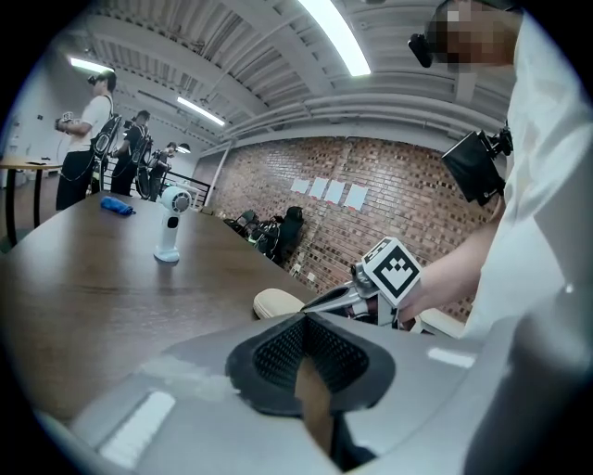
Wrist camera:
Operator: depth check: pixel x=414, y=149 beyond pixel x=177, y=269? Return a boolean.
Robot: true
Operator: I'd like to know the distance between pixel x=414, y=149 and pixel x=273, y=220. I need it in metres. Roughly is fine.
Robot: 1.9 m
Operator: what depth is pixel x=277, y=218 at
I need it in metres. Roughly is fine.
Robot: 1.7 m
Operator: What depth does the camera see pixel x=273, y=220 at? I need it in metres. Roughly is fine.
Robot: 1.7 m
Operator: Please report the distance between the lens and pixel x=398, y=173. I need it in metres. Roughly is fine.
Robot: 1.3 m
